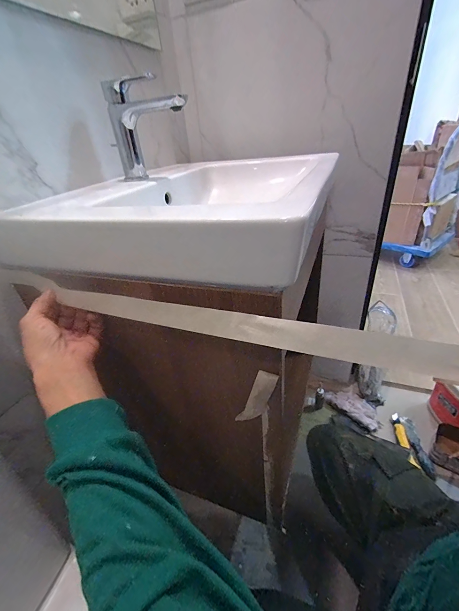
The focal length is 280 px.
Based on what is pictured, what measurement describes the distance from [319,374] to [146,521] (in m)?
0.986

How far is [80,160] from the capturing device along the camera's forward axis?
537 mm

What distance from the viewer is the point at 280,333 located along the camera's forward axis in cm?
22.5

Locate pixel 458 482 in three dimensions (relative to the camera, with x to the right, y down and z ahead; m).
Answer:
(0.660, 0.511, 0.803)

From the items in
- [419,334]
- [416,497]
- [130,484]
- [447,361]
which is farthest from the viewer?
[419,334]

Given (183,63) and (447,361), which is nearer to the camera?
(447,361)

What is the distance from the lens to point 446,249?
2.071 metres

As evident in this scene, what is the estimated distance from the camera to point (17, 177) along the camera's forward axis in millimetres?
427

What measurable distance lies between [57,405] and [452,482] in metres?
1.058

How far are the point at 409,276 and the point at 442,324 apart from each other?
0.489m

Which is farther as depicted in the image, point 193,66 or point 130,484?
point 193,66

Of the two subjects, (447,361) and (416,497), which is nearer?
(447,361)

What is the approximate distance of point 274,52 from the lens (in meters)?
0.663

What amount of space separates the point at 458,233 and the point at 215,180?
216.4 cm

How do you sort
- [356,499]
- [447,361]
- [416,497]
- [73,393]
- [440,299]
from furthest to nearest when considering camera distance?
[440,299]
[356,499]
[416,497]
[73,393]
[447,361]

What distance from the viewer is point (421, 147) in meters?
1.699

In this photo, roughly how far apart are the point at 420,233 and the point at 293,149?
1519mm

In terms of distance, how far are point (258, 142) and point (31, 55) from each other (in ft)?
1.772

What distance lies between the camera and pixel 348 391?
42.99 inches

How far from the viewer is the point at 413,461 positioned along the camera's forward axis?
2.797 ft

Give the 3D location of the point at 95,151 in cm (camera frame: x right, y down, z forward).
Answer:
(-26.6, -30.6, 55.2)

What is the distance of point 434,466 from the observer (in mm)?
838

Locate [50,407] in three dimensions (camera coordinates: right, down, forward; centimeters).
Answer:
(-17.9, 10.2, 27.9)
